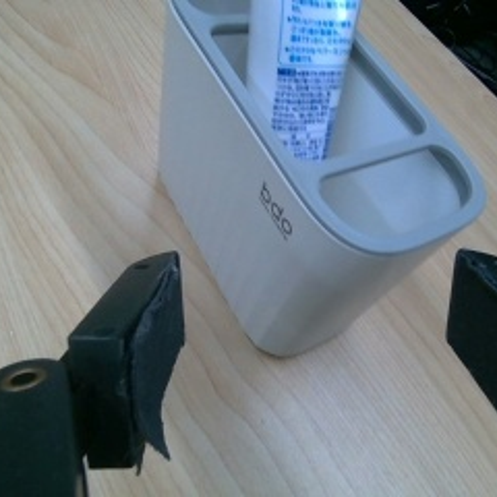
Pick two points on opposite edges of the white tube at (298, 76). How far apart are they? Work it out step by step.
Physical size ~ 4.0 cm
Opposite edges: (248, 73), (343, 80)
Apparent size = sqrt((343 - 248)**2 + (80 - 73)**2) = 95 px
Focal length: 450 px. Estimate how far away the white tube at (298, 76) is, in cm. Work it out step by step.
Depth = focal length * physical size / apparent size = 450 * 4.0 / 95 = 18.9 cm
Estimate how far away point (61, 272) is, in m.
0.221
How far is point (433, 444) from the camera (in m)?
0.229
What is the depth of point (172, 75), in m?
0.198
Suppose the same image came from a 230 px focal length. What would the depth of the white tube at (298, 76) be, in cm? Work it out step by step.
Depth = focal length * physical size / apparent size = 230 * 4.0 / 95 = 9.7 cm
